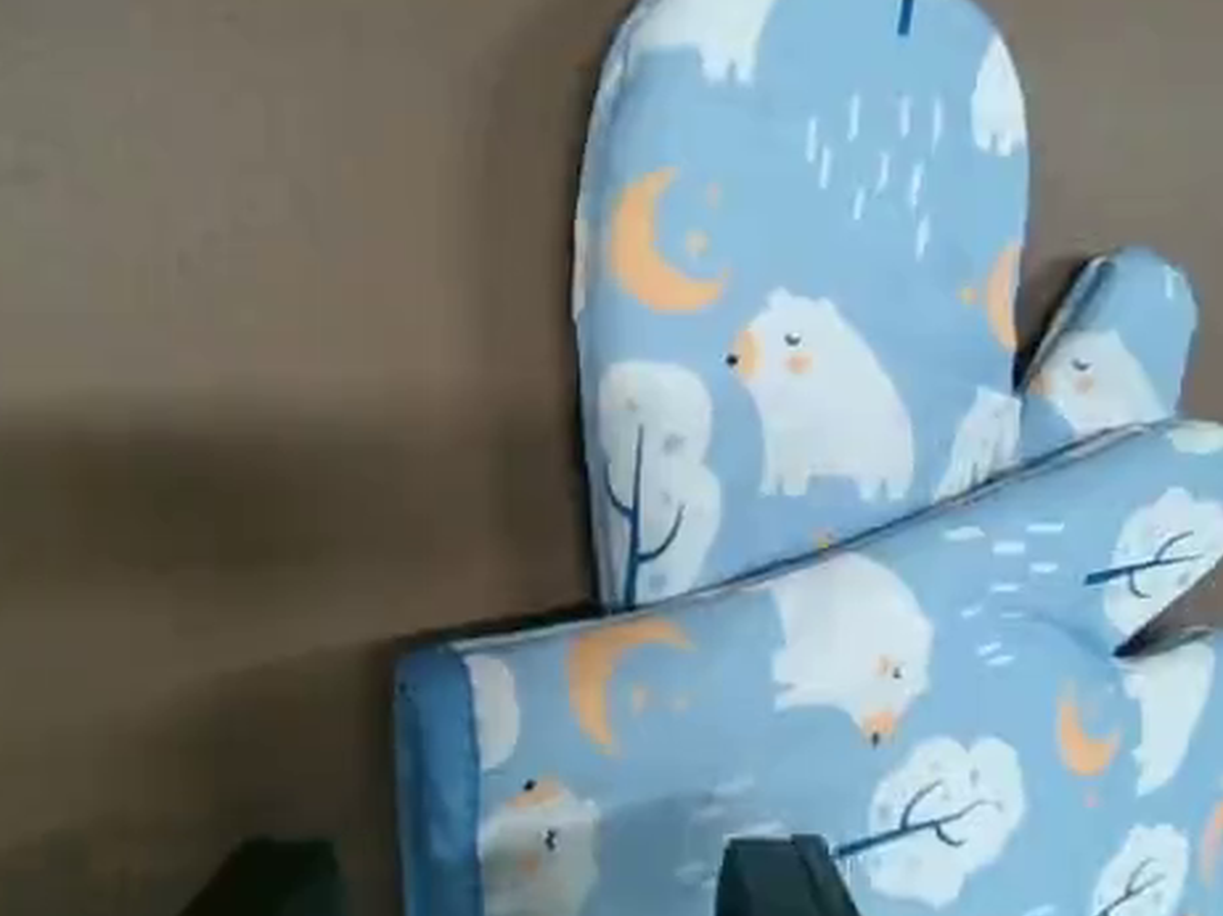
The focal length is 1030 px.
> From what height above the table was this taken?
0.182 meters
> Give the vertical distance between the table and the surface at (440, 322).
0.000 meters
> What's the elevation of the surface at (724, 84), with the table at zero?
0.023 meters
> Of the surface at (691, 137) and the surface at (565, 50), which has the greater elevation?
The surface at (691, 137)
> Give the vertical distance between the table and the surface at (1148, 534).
0.036 meters
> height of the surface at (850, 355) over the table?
0.019 meters
